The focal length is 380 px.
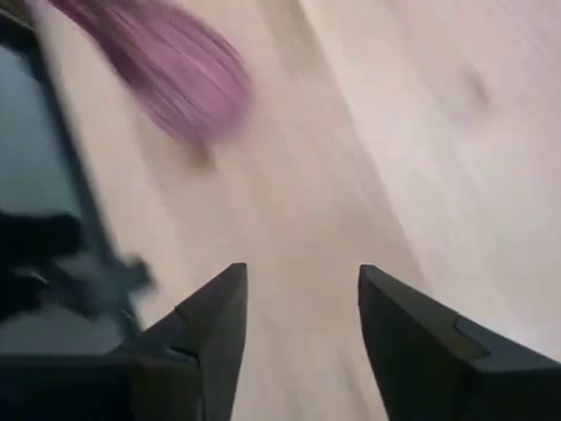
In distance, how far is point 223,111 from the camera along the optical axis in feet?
0.759

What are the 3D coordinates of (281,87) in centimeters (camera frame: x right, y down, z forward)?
(0.0, -8.1, 24.8)

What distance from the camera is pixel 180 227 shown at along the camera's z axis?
25.7cm

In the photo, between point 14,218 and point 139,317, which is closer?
point 139,317

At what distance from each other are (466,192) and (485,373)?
190 mm

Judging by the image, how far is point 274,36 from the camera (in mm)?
250

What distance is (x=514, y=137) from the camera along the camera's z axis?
22.1 centimetres

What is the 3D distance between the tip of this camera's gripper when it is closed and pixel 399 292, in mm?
30

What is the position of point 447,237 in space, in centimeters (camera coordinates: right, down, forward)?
(9.8, 1.6, 22.5)

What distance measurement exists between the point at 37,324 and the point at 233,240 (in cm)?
16.6

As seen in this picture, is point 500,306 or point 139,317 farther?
point 139,317

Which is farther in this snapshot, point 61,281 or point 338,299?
point 61,281

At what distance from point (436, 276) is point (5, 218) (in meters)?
0.313

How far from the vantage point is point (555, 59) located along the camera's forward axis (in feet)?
0.717

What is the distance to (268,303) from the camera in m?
0.243

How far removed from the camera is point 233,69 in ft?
0.767

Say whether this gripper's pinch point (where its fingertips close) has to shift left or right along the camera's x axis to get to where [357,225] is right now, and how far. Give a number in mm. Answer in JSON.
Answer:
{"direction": "right", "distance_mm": 40}

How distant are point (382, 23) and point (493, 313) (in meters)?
0.186

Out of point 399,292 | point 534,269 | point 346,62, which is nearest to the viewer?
point 399,292

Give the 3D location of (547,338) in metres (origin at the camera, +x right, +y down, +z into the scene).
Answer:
(0.148, 0.071, 0.213)

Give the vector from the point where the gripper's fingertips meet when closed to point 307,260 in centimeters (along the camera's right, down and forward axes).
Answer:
(1.0, 1.2, 13.0)

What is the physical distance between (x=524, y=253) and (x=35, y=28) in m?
0.369

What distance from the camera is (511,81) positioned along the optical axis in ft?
0.729

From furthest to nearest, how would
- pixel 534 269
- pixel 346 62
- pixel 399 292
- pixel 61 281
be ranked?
1. pixel 61 281
2. pixel 346 62
3. pixel 534 269
4. pixel 399 292

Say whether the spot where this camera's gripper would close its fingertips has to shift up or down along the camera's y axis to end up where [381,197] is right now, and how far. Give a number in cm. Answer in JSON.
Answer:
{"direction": "up", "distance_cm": 2.7}

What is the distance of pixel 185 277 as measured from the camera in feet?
0.835

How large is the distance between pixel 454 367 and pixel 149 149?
0.805 ft
